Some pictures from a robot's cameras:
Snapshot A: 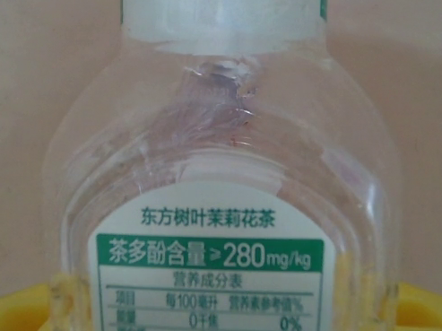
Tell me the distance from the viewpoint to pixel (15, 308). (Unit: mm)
65mm
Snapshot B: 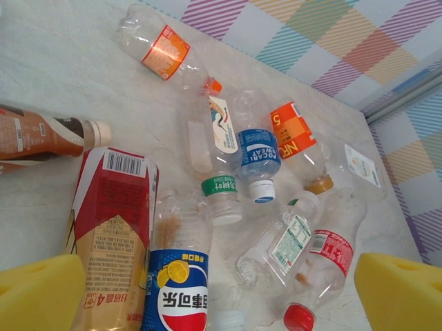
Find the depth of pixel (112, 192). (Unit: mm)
208mm
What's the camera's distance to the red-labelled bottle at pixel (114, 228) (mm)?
197mm
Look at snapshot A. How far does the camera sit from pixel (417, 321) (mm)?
66mm
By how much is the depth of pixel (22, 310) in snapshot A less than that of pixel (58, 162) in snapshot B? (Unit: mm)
192mm
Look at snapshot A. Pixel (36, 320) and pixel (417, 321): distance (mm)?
72mm
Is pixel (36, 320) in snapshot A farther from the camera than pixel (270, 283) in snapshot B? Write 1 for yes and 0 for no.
0
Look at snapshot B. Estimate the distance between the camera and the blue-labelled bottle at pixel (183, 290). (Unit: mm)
210mm
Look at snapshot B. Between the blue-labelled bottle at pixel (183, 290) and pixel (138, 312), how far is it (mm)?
36mm
